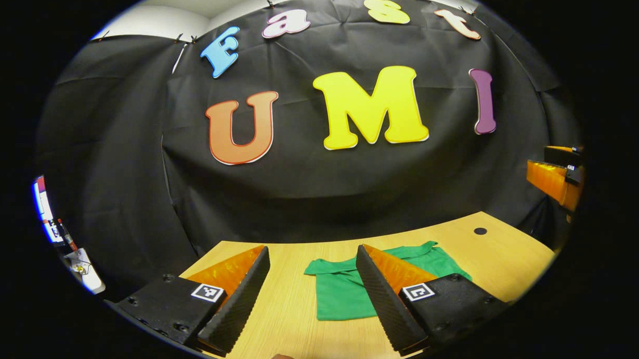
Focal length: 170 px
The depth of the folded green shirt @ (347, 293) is 29.5cm.
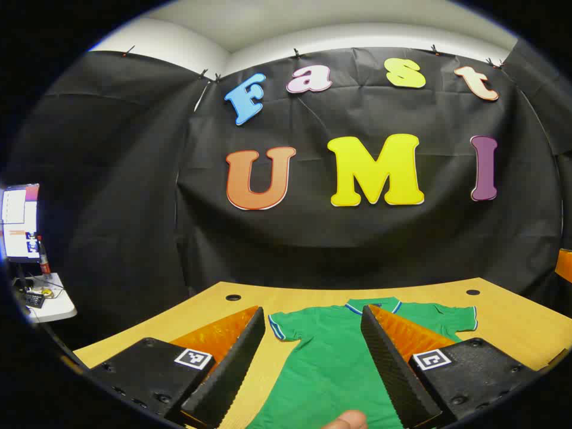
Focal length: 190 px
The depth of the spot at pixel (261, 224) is 70.8cm.
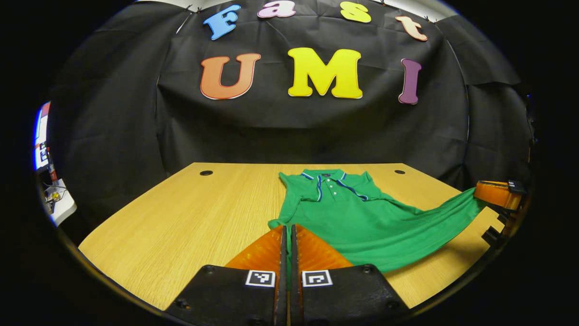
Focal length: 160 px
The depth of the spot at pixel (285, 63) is 57.4cm.
